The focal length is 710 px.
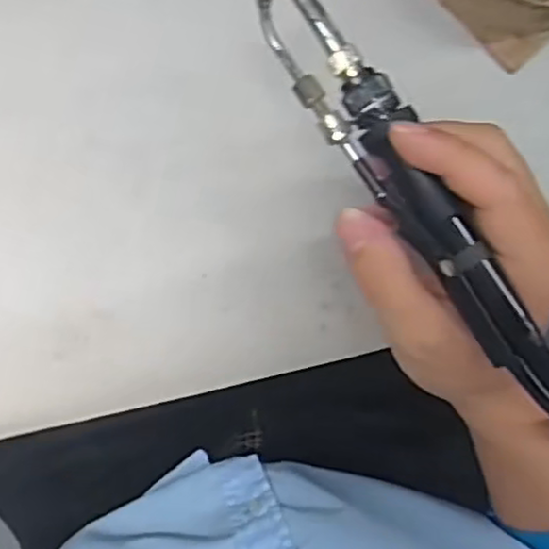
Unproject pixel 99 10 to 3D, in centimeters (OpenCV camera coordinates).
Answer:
(-9.1, -13.7, 35.8)

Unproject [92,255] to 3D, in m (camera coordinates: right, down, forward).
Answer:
(-0.092, -0.010, 0.356)

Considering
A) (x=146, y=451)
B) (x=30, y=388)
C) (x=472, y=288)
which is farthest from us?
(x=146, y=451)

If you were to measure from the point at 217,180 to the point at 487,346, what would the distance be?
15.3 centimetres

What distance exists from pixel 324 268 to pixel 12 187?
0.163 metres

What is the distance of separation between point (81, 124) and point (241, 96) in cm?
8.3

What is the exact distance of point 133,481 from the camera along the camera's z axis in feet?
1.743

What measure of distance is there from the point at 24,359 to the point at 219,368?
99mm

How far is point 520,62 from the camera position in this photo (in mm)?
368

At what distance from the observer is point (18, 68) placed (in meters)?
0.355

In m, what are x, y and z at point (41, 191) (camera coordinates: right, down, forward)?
(-0.119, -0.042, 0.354)

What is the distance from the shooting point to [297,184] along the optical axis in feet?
1.169

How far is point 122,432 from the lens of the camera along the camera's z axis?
531 millimetres

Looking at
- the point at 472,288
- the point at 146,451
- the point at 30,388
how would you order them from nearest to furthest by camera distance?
the point at 472,288 → the point at 30,388 → the point at 146,451

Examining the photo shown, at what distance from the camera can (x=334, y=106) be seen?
27.8 centimetres

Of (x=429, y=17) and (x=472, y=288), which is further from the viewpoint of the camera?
(x=429, y=17)

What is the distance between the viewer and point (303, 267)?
36.1 centimetres

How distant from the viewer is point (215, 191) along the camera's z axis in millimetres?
358

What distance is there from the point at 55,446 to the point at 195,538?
178 mm

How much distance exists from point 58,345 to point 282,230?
0.128 meters

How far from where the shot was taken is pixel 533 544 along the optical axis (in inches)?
14.90

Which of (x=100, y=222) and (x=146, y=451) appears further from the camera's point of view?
(x=146, y=451)

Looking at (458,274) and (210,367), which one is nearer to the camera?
(458,274)
